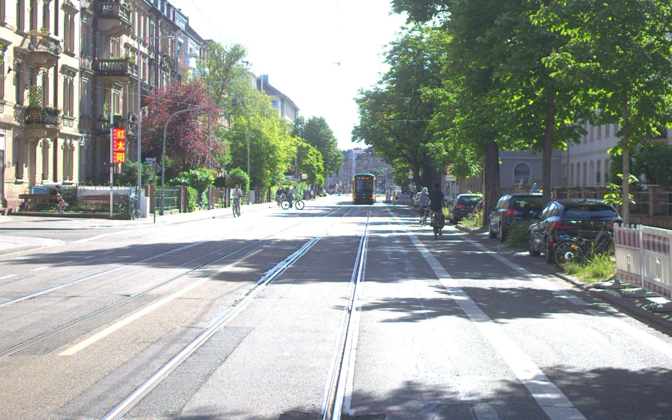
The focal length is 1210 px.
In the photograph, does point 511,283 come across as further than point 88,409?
Yes

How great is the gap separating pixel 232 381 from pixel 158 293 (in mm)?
7818

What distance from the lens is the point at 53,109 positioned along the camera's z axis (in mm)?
60047

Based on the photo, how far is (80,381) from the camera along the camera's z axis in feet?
31.1

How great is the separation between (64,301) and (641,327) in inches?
293

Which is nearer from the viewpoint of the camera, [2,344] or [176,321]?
[2,344]

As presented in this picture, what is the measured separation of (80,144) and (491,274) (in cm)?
4959

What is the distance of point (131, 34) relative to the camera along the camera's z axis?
78459 mm

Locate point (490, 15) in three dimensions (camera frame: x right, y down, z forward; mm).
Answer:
(4273, -5332, 33204)

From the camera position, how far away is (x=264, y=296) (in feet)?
56.1

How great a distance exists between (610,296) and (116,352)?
10326 mm

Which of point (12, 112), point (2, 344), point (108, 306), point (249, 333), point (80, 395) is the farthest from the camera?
point (12, 112)

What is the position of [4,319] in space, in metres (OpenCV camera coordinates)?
(-3.84, 1.26, 13.93)

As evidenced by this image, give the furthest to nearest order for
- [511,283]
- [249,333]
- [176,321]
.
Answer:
[511,283]
[176,321]
[249,333]

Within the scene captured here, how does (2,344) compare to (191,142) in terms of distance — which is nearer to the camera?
(2,344)

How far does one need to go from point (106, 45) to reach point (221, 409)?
2697 inches

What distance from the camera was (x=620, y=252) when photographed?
2358 centimetres

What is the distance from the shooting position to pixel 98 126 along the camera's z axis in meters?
72.8

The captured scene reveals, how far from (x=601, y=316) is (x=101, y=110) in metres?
61.0

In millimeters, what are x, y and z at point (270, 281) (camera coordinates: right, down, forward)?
(-1088, 1165, 19842)

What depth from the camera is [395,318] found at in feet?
47.1

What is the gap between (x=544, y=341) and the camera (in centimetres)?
1263

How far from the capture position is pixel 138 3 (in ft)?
254
